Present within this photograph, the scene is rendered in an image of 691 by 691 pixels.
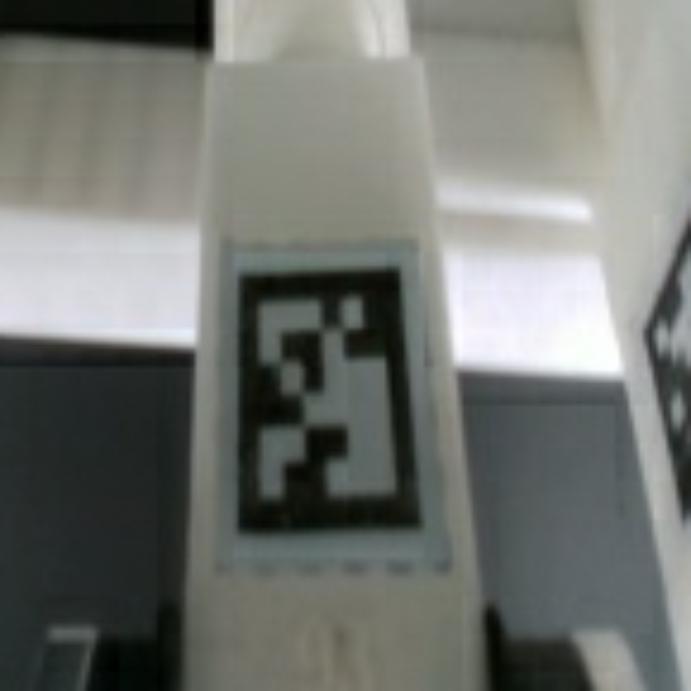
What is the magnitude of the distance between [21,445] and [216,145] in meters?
0.151

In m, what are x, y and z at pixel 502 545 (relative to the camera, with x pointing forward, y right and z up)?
(0.247, 0.050, -0.036)

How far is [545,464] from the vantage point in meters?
0.228

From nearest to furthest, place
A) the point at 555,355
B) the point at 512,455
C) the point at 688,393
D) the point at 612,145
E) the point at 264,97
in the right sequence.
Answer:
the point at 264,97 < the point at 688,393 < the point at 612,145 < the point at 555,355 < the point at 512,455

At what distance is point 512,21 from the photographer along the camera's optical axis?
0.155 m

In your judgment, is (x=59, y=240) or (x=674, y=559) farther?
(x=59, y=240)

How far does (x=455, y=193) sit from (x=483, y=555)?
121mm

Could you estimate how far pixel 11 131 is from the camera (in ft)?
0.468

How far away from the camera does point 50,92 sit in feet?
0.484

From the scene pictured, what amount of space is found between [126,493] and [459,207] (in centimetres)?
12.7

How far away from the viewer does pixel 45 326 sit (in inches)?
5.87

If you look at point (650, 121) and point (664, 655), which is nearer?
point (650, 121)

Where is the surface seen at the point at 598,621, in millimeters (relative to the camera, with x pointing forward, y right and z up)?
(269, 86, -53)

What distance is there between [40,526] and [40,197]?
0.112 meters

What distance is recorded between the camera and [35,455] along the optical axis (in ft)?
0.706

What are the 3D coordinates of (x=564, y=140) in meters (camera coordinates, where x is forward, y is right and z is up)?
(0.148, 0.042, 0.022)

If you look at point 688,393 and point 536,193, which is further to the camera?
point 536,193

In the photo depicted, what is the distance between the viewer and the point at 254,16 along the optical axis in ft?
0.396

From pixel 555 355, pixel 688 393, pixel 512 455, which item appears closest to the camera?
pixel 688 393

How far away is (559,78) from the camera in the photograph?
0.506ft

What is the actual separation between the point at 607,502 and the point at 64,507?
16.6 cm

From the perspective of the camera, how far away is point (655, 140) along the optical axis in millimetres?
125

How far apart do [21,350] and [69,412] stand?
0.018m
